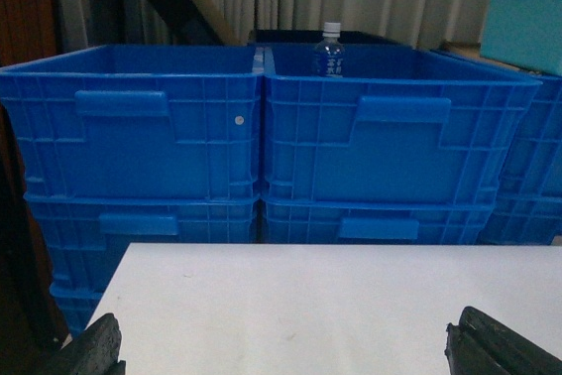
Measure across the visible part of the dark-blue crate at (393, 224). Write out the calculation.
True span ≈ 29.9 cm
Edge pixels: (264, 220), (482, 227)
Span in pixels = √((482 − 264)² + (227 − 220)²) = 218 px
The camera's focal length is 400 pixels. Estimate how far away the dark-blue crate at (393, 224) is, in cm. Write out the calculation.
Depth = focal length × true span / span in pixels = 400 × 29.9 / 218 = 54.9 cm
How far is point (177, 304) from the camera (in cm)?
43.7
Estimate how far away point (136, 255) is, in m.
0.510
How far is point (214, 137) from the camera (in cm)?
48.0
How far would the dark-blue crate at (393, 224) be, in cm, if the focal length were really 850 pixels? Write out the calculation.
Depth = focal length × true span / span in pixels = 850 × 29.9 / 218 = 116.6 cm
